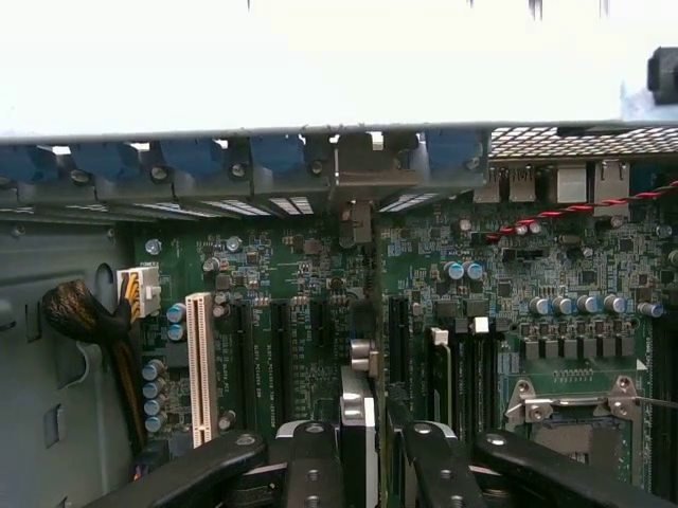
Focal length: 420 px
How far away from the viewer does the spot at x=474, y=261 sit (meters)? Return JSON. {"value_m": 0.219}
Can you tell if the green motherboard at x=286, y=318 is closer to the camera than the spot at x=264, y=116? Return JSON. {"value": false}
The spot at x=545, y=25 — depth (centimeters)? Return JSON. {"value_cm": 6.7}
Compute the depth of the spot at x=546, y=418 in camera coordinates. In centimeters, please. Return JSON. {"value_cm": 22.3}
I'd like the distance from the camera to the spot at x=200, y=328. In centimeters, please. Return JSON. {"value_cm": 20.6}
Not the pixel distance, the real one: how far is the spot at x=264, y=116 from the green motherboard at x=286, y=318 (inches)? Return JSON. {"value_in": 6.3}
